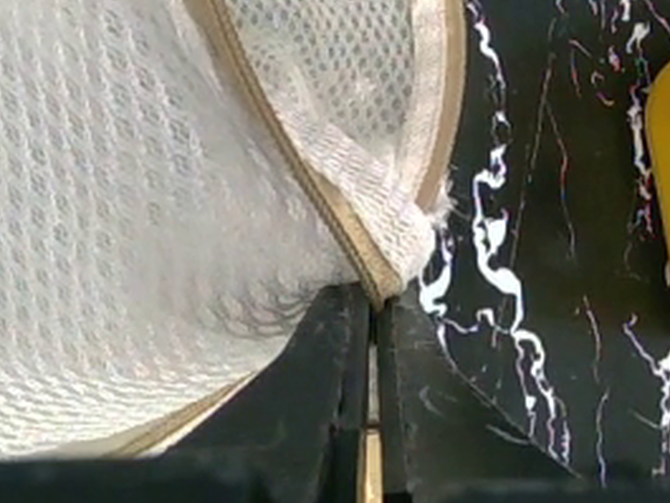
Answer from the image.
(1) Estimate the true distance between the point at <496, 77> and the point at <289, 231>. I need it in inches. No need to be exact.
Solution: 15
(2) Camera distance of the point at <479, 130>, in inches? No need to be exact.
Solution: 20
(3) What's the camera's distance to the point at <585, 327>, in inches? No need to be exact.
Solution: 22
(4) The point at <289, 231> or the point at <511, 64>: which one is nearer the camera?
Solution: point at <289, 231>
